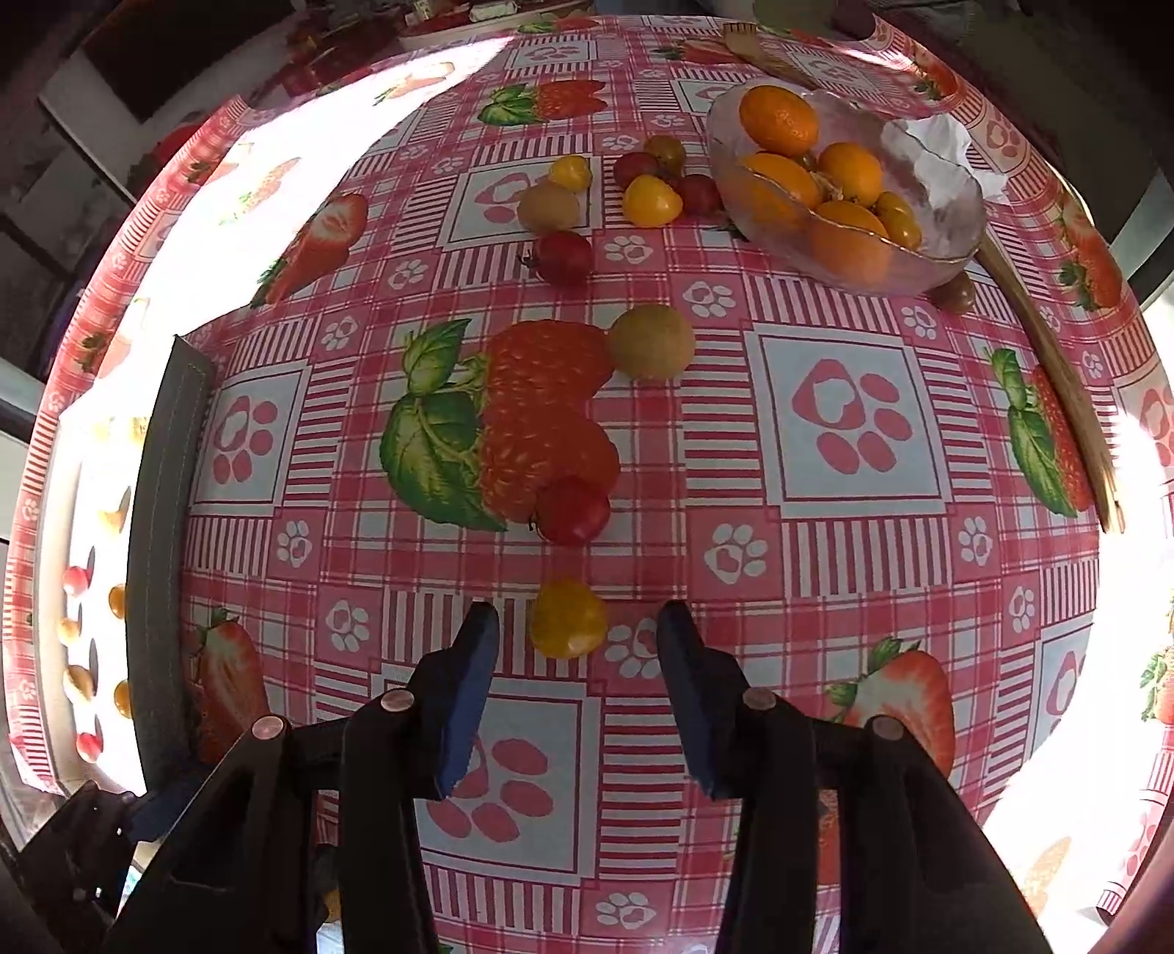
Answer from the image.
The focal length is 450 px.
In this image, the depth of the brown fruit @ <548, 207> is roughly 154 mm.
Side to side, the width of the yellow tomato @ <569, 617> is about 20 mm.
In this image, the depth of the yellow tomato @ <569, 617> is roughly 115 mm.
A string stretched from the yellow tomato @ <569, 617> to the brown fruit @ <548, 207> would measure 153 mm.
